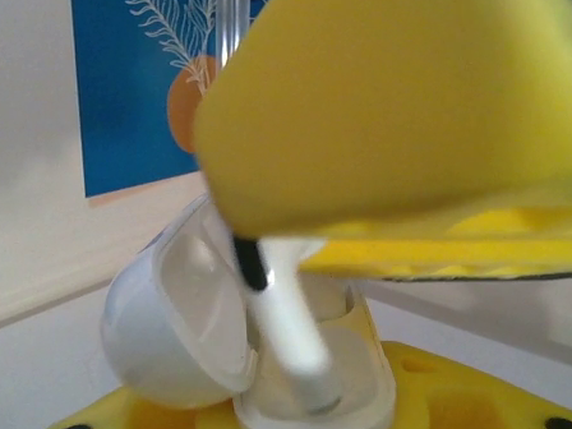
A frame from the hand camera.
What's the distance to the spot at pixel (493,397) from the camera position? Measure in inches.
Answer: Roughly 2.8 in from the viewpoint.
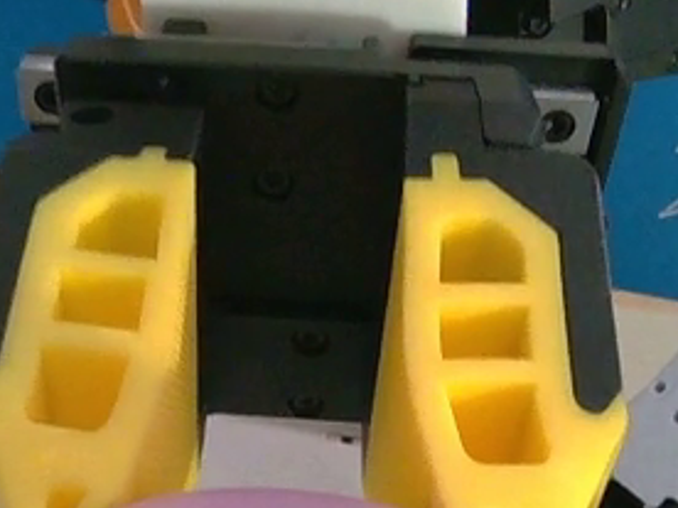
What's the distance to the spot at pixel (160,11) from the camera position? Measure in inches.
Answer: Roughly 6.3 in from the viewpoint.
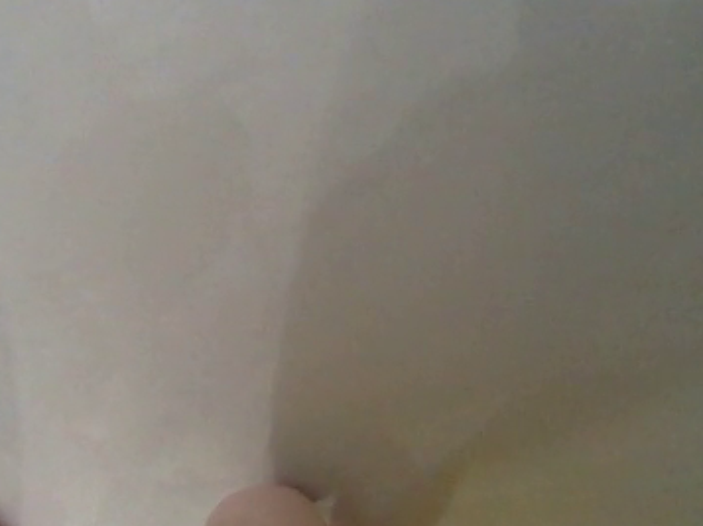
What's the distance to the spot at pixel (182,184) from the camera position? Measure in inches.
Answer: Roughly 3.0 in from the viewpoint.
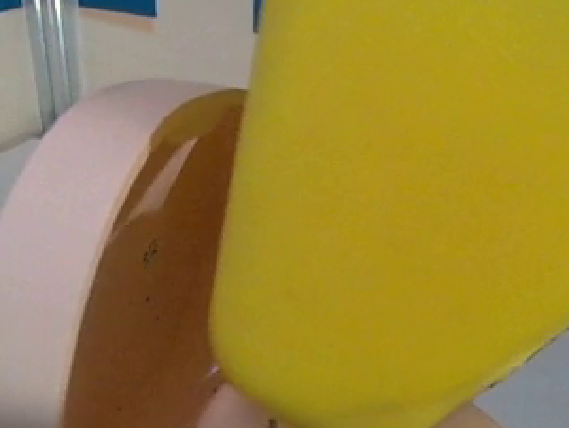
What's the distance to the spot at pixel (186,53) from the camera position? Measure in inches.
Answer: Roughly 30.5 in from the viewpoint.
